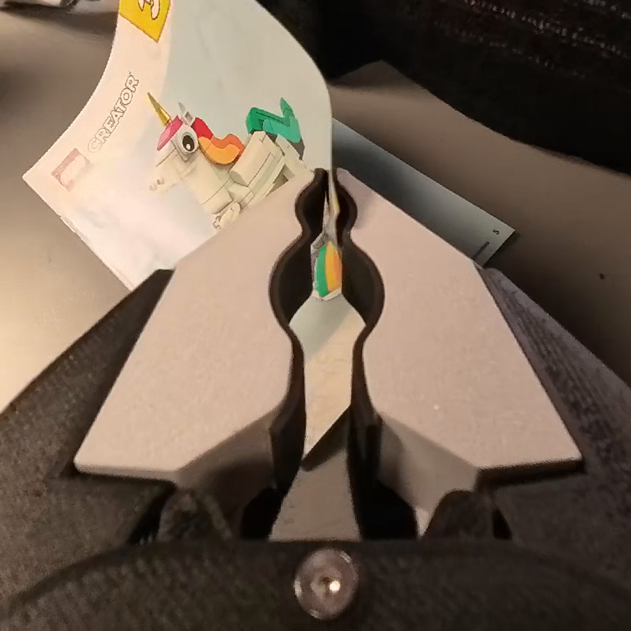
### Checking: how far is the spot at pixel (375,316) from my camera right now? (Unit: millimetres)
approx. 99 mm

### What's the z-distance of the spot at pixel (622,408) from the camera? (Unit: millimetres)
approx. 74 mm

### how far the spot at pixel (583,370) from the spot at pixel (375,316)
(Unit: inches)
approx. 1.4 in

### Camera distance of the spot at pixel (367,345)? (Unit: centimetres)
approx. 8.3 cm

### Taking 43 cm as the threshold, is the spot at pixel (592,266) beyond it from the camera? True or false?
false

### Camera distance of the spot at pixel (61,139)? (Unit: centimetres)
approx. 23.8 cm

